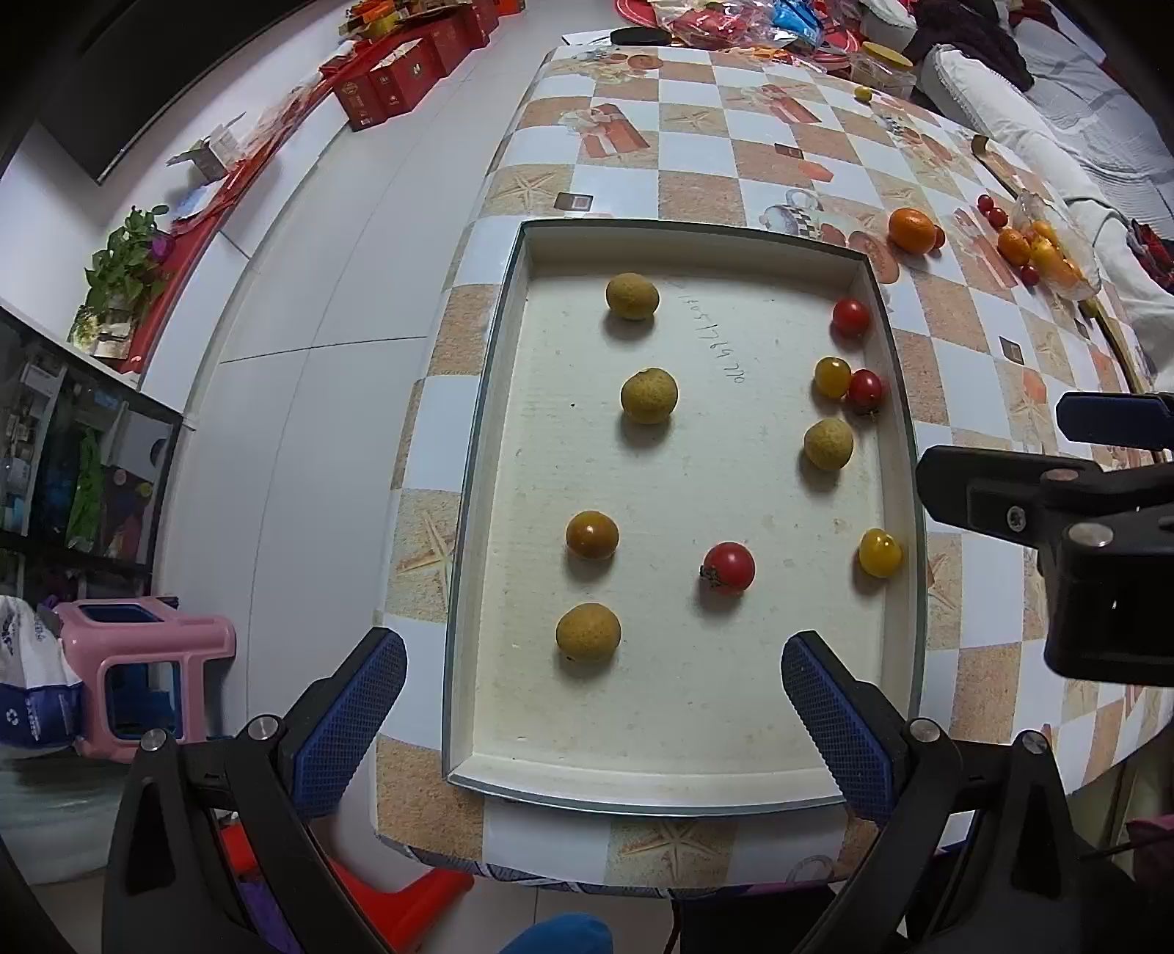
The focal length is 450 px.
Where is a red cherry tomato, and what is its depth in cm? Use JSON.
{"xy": [727, 568], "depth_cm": 18.2}
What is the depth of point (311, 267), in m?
1.02
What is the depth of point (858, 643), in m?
0.19
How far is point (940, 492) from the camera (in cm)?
8.5
